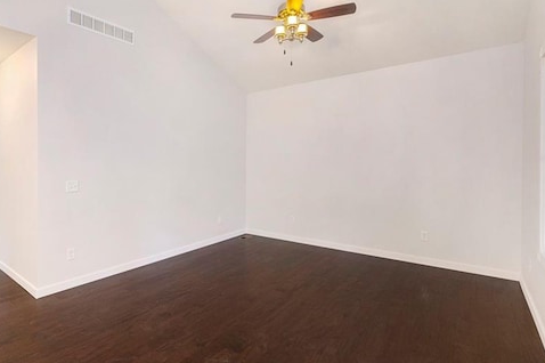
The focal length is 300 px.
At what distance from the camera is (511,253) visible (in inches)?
158

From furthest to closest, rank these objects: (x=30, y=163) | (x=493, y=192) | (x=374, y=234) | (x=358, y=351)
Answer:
1. (x=374, y=234)
2. (x=493, y=192)
3. (x=30, y=163)
4. (x=358, y=351)

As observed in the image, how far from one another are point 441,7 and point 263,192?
12.9 feet

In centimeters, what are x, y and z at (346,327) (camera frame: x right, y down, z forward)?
(64, 130, 279)

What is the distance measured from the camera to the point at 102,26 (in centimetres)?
336

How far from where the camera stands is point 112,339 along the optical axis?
7.91 ft

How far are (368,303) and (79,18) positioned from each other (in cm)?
451

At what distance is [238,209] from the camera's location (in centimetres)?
600

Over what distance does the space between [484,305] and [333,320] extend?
64.7 inches

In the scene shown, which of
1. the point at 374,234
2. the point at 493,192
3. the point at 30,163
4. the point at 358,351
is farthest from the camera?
the point at 374,234

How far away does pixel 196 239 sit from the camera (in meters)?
5.00

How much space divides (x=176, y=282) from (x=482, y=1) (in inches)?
186

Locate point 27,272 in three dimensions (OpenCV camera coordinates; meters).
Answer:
(-2.79, 1.03, 3.18)

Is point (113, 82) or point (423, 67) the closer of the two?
point (113, 82)

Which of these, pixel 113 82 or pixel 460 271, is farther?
pixel 460 271

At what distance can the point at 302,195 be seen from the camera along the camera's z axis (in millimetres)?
5494

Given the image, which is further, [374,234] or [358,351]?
[374,234]

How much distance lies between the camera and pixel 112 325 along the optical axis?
8.55 ft

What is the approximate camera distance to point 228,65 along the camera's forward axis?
205 inches

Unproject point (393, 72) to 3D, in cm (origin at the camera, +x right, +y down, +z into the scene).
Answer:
(180, -165, 456)

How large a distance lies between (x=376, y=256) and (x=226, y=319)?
2.85 metres

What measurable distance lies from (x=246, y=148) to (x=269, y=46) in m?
2.18

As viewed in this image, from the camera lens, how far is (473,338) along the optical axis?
270 centimetres
